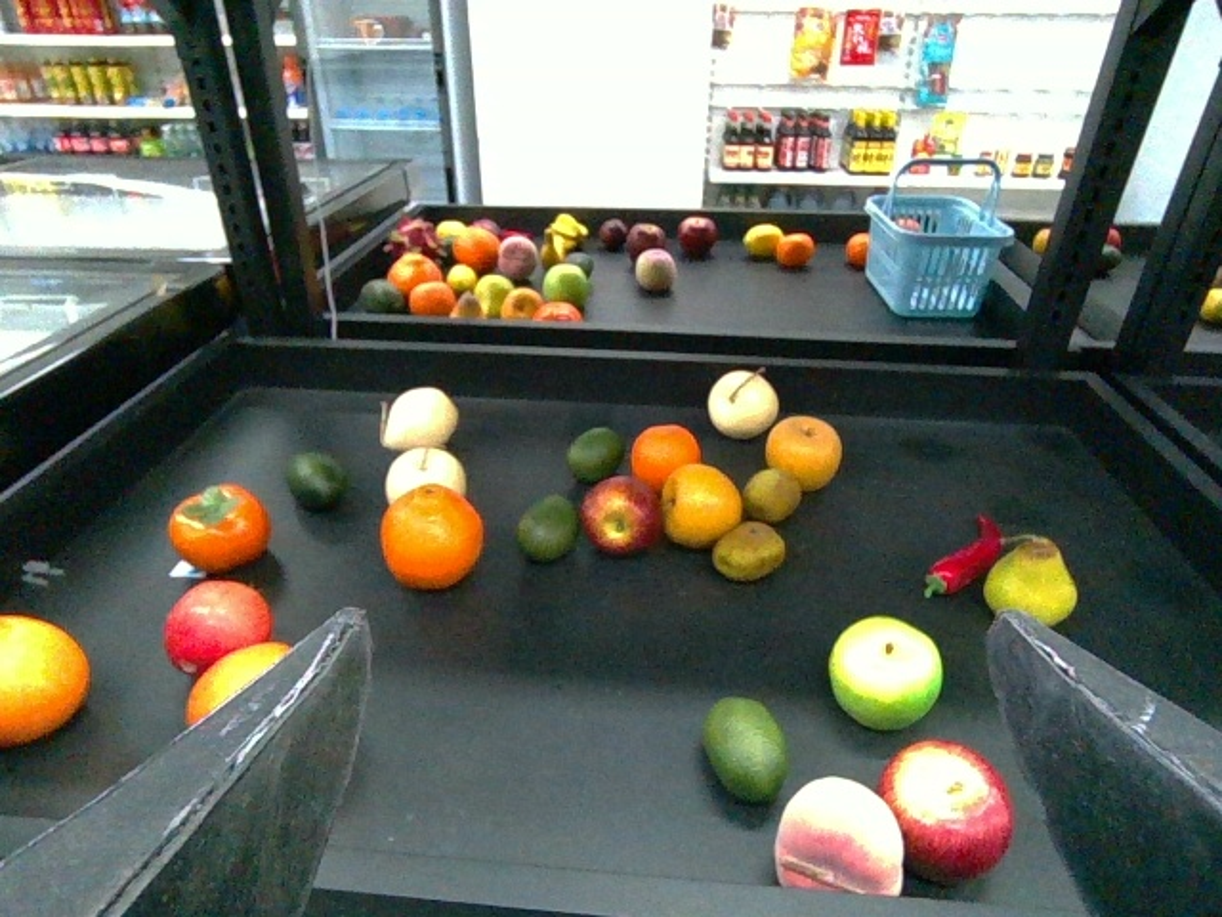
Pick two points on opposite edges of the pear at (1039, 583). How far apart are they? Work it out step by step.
Real span ≈ 7.2 cm
Edges: (991, 607), (1068, 569)
Span in pixels = √((1068 − 991)² + (607 − 569)²) = 86 px
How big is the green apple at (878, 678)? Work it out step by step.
Real span ≈ 8.5 cm
Edges: (846, 711), (923, 634)
Span in pixels = √((923 − 846)² + (711 − 634)²) = 109 px
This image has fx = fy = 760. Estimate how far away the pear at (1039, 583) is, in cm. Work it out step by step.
Depth = focal length × real span / span in pixels = 760 × 7.2 / 86 = 63.6 cm
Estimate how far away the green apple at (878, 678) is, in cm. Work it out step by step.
Depth = focal length × real span / span in pixels = 760 × 8.5 / 109 = 59.3 cm
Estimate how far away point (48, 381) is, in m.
0.78
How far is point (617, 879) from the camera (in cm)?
42.8
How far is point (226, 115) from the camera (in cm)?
90.5
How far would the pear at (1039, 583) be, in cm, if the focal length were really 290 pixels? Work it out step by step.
Depth = focal length × real span / span in pixels = 290 × 7.2 / 86 = 24.3 cm
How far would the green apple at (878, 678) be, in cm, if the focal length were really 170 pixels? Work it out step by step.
Depth = focal length × real span / span in pixels = 170 × 8.5 / 109 = 13.3 cm
